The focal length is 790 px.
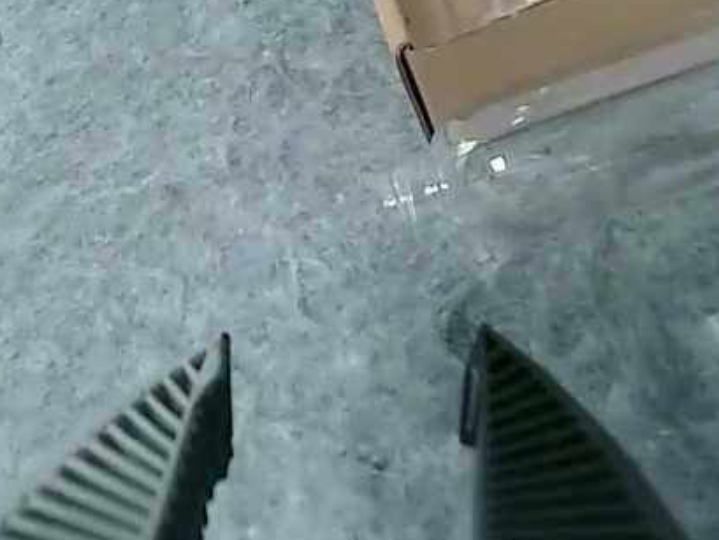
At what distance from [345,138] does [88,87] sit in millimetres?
101

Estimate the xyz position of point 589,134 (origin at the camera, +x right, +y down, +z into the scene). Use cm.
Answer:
(5.8, -3.4, 20.3)

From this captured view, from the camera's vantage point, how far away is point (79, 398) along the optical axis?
0.741ft

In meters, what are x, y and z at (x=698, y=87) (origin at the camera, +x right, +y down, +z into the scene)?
(0.083, -0.045, 0.199)

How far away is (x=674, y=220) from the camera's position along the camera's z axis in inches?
7.50

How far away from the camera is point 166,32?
26.3 centimetres

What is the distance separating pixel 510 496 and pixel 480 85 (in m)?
0.131

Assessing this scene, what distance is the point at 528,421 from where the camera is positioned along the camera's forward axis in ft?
0.347

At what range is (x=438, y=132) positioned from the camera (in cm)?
21.4

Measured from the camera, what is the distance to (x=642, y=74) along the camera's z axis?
20.3cm

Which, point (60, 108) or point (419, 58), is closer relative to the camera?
point (419, 58)

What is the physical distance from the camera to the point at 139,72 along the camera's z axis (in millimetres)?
260

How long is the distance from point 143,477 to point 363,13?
0.179m

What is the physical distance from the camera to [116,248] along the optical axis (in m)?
0.238

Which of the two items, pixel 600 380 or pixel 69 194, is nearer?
pixel 600 380

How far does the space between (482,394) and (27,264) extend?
183 mm

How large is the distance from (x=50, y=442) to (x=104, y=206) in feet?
0.236

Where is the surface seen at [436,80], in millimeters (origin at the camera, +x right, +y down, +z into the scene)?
(19, -47, 195)

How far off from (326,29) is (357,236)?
72 mm

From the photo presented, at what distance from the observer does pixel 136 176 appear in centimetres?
24.6
